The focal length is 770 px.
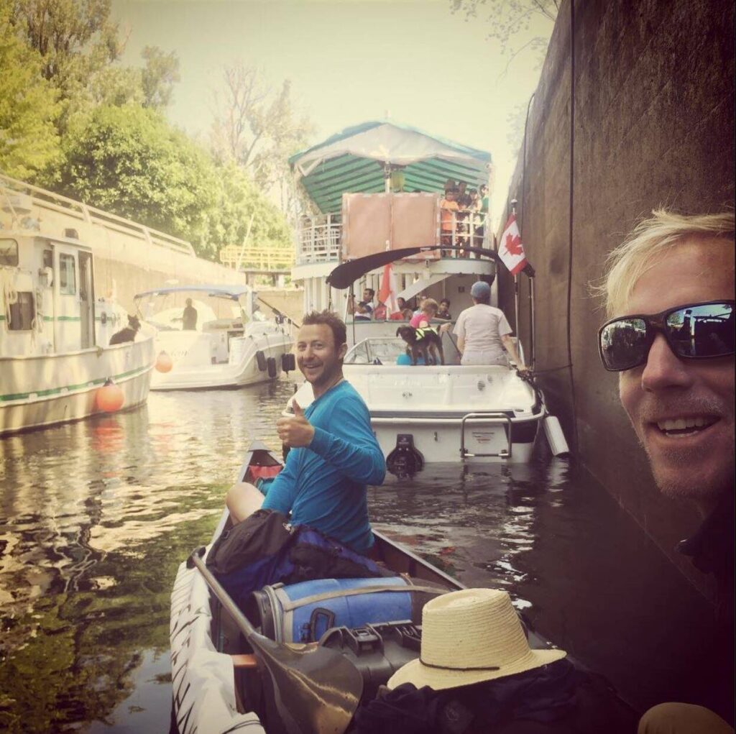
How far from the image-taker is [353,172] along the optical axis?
8.80m

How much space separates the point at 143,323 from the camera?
12.3 meters

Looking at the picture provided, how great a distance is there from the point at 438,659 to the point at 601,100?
355 cm

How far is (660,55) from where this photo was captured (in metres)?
2.97

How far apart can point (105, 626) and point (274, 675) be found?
67.6 inches

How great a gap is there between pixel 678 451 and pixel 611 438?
362 centimetres

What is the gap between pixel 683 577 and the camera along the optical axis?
3.24 m

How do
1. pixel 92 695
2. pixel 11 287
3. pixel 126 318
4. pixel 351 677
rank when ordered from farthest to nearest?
1. pixel 126 318
2. pixel 11 287
3. pixel 92 695
4. pixel 351 677

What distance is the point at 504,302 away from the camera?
9367 millimetres

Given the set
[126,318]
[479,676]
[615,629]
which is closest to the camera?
[479,676]

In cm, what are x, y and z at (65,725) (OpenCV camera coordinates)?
(-93, 110, 236)

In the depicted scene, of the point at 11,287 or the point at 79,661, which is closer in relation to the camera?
the point at 79,661

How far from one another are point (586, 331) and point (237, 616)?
3.28 m

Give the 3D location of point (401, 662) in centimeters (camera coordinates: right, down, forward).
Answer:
(8, 67, 175)

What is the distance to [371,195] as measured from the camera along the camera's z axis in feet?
30.9

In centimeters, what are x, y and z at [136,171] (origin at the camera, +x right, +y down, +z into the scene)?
(-150, -127, 497)

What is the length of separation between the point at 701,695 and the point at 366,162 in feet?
23.7

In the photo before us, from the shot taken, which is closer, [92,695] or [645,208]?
[92,695]

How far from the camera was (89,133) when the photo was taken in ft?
13.2

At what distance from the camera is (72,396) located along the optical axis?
9273 mm

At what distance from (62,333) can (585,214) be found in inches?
289

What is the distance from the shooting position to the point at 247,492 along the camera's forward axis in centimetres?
298
